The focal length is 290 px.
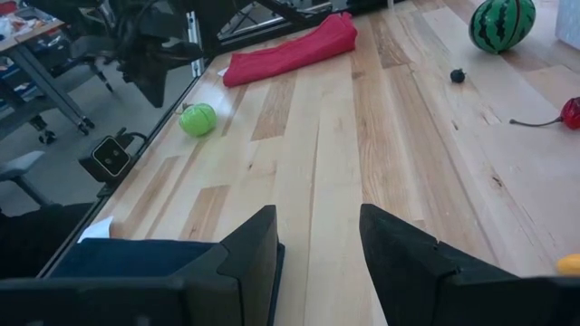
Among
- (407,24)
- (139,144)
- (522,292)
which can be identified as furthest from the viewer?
(407,24)

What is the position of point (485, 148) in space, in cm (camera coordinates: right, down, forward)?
(16.6, -1.4, 25.0)

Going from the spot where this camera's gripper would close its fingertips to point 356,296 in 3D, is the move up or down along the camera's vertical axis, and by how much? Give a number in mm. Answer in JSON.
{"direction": "down", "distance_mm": 67}

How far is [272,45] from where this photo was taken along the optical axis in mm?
646

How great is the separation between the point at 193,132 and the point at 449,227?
333 millimetres

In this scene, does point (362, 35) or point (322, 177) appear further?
point (362, 35)

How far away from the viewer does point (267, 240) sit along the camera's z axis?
3.20 inches

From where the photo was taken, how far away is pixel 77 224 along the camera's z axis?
0.366 metres

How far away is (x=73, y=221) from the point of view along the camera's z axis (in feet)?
1.266

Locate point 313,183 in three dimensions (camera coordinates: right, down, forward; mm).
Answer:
(20, 17, 283)

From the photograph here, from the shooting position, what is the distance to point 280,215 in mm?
266

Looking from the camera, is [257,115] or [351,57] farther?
[351,57]

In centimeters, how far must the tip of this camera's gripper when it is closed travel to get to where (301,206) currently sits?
15.8

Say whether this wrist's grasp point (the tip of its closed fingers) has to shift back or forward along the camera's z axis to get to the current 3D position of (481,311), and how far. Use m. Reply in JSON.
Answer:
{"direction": "back", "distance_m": 0.062}

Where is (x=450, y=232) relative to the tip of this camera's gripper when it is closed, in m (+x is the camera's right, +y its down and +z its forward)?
(0.100, 0.028, 0.095)

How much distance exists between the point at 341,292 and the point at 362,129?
18.2cm

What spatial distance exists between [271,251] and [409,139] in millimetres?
242

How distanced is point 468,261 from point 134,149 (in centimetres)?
47.8

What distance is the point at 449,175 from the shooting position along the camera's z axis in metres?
0.242

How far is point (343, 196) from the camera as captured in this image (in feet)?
0.849

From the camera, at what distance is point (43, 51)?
291.4 centimetres

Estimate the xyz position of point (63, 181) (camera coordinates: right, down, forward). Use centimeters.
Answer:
(-169.1, 12.2, 216.8)

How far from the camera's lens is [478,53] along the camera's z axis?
0.366 meters

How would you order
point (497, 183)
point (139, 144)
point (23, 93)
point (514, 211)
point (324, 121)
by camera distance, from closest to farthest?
1. point (514, 211)
2. point (497, 183)
3. point (324, 121)
4. point (139, 144)
5. point (23, 93)

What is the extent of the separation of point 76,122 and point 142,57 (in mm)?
3201

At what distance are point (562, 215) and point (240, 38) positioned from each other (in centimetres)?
68.1

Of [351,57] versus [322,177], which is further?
[351,57]
